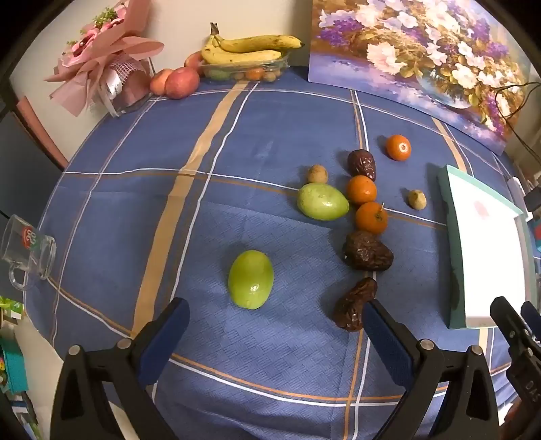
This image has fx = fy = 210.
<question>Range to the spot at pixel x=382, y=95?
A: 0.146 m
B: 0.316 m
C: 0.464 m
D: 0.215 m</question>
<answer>B</answer>
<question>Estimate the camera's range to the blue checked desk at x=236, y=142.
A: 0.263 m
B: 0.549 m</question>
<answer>A</answer>
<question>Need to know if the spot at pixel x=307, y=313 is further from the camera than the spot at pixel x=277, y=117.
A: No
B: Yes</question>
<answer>A</answer>
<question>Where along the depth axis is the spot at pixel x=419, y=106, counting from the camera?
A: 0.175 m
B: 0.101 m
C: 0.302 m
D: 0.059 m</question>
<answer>C</answer>
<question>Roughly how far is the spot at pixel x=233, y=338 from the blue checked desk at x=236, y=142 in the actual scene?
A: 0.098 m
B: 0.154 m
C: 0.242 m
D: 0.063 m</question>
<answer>C</answer>
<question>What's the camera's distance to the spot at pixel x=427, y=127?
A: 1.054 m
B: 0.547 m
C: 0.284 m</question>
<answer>C</answer>
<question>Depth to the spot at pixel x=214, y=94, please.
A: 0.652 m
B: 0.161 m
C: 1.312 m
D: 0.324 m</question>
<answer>D</answer>
